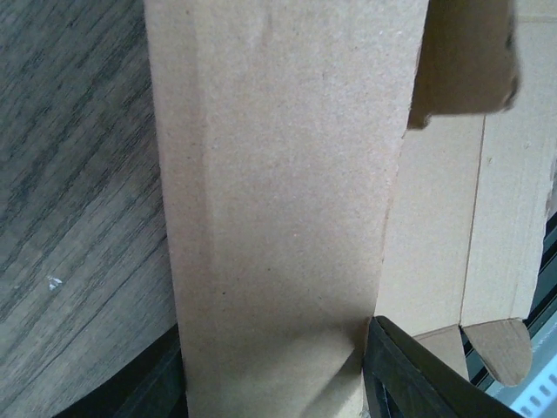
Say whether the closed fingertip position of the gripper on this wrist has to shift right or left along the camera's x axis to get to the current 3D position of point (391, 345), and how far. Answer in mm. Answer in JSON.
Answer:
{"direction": "right", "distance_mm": 23}

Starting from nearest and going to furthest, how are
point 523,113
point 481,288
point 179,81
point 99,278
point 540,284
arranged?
point 179,81 < point 99,278 < point 523,113 < point 481,288 < point 540,284

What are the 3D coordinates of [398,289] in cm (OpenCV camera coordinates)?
(6.3, 4.2, 18.4)

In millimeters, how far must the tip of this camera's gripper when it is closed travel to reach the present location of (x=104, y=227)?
93

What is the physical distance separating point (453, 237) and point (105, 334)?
0.182m

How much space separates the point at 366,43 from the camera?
0.062 metres

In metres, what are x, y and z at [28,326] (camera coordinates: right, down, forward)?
(-0.108, 0.049, 0.144)

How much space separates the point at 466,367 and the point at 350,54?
23.2 centimetres

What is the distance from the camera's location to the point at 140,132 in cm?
13.7

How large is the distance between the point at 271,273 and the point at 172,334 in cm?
2.8

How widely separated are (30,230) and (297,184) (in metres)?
0.125

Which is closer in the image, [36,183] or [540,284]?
[36,183]

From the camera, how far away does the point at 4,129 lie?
0.124 meters

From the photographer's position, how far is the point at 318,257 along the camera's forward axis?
0.073 metres

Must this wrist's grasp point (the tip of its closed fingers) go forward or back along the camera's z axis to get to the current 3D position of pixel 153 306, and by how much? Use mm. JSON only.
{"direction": "forward", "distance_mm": 62}

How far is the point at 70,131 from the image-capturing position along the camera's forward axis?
130 mm

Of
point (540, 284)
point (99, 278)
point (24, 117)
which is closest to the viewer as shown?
point (24, 117)

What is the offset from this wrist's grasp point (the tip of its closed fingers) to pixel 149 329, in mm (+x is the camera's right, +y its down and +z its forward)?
(-63, 21, 65)

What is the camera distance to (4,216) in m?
0.131

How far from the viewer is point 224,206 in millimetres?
63

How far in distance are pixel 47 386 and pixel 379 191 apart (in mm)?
171

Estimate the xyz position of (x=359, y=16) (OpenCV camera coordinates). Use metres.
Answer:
(0.014, -0.035, 0.060)

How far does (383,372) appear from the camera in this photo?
0.076 metres

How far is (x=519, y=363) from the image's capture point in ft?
0.670

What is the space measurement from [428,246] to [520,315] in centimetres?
8.8

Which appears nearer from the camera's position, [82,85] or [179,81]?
[179,81]
